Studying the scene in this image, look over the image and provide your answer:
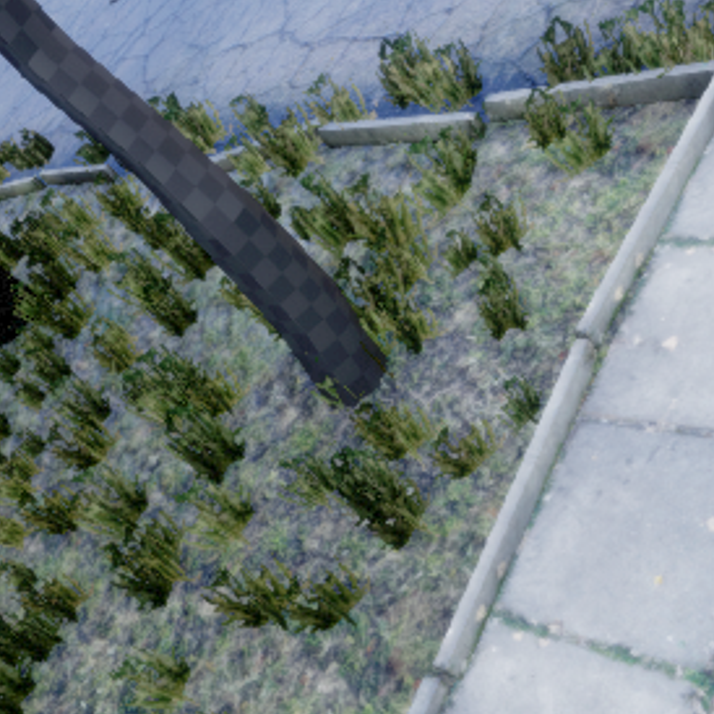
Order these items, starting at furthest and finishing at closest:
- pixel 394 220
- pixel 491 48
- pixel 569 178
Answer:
pixel 491 48, pixel 394 220, pixel 569 178

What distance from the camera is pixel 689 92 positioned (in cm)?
465

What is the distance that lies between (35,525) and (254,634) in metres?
2.17

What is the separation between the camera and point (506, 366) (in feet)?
13.9

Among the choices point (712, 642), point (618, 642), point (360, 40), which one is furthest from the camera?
point (360, 40)

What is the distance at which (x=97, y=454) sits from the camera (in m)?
5.79

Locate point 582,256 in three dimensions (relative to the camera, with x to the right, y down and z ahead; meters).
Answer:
(1.16, -0.47, 4.41)

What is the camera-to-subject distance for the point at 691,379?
3.56m

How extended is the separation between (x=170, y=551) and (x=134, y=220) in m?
3.72

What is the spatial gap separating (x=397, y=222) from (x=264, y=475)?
1.73 metres

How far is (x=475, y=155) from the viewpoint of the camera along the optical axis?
5.44 m

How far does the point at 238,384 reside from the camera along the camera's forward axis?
534cm

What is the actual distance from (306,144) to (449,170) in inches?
71.0

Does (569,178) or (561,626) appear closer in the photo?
(561,626)

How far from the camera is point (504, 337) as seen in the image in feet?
14.4

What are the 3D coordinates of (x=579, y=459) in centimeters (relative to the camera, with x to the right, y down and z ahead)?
(99, 47, 363)

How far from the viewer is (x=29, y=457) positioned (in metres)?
6.46

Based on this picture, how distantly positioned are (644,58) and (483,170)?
3.47ft

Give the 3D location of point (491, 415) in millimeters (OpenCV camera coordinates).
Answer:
(663, 309, 4091)

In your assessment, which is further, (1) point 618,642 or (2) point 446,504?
(2) point 446,504

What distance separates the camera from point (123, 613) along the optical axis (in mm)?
4774

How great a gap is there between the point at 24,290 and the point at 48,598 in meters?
3.94

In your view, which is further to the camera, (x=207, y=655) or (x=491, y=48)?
(x=491, y=48)
